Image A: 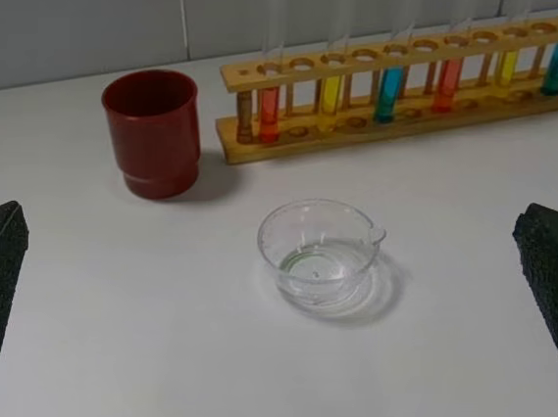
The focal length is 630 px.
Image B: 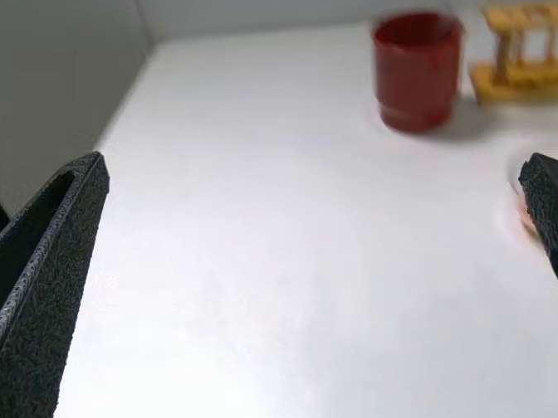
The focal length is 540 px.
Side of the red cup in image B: right.
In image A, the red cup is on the left.
